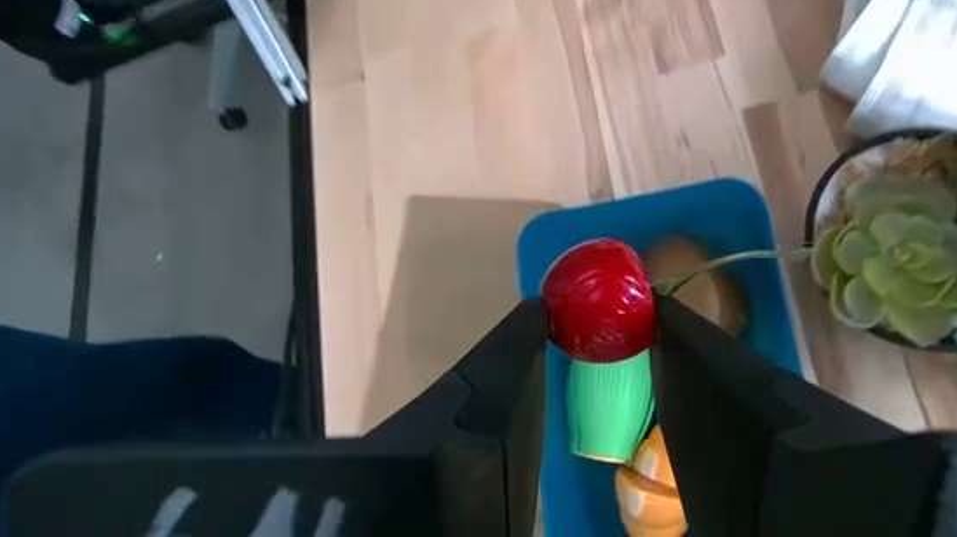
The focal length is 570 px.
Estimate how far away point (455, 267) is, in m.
0.382
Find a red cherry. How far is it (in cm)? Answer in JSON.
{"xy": [597, 290], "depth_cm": 9.9}
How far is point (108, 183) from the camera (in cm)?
173.4
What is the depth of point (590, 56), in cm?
38.7
